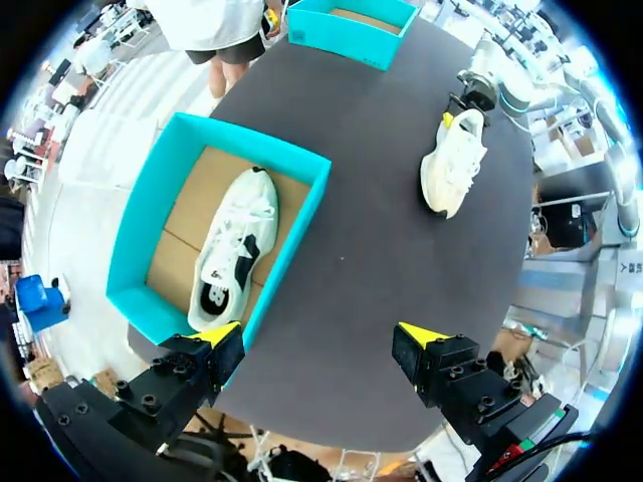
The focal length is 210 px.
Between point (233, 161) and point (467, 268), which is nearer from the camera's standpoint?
point (233, 161)

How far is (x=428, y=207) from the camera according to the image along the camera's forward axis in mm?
419

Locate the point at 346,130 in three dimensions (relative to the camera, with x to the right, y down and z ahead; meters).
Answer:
(0.057, -0.252, 0.411)

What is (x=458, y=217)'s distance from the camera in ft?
1.39

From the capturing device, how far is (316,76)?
1.346ft

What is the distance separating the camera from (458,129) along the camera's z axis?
0.33 meters

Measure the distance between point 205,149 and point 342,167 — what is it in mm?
304

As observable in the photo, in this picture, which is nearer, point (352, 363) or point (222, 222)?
point (222, 222)

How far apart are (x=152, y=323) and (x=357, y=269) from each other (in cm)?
41.1

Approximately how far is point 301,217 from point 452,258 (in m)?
0.37

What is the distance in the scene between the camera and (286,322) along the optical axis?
15.68 inches

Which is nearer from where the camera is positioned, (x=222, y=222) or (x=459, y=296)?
(x=222, y=222)

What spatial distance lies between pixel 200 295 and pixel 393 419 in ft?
1.86

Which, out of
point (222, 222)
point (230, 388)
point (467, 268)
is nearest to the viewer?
point (222, 222)

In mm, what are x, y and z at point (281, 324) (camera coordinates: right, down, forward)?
(-75, 157, 398)

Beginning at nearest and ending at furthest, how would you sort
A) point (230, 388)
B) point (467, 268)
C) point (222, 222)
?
point (222, 222) < point (230, 388) < point (467, 268)

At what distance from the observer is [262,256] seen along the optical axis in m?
0.39

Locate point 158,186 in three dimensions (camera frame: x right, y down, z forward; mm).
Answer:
(-308, -114, 307)

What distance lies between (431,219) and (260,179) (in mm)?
358

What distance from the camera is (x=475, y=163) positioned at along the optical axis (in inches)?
12.91

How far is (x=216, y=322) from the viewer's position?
290 millimetres

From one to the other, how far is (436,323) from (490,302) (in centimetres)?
20.0

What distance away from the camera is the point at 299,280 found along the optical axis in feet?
1.32
